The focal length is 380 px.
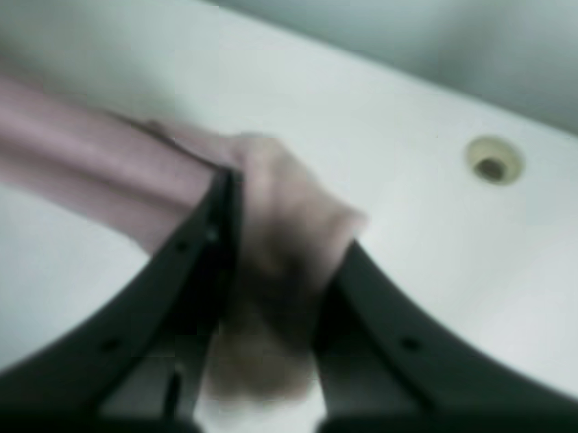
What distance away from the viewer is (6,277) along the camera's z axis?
0.375 metres

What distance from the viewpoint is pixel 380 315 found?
0.218 feet

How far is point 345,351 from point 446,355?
2.1cm

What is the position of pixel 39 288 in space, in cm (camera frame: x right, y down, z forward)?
(-26.0, 7.5, 37.4)

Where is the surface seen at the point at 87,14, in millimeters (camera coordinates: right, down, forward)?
(-254, -255, 450)

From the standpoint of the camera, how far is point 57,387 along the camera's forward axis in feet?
0.154

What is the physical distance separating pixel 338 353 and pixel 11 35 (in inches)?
21.94

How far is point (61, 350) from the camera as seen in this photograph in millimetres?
54

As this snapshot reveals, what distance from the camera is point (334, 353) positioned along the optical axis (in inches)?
3.18

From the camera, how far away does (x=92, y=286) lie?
0.378m

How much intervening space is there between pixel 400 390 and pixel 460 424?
18 millimetres

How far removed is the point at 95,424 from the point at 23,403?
0.053 feet

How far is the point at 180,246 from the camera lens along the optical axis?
3.30 inches

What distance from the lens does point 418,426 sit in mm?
38

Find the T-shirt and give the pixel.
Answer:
[31,155]
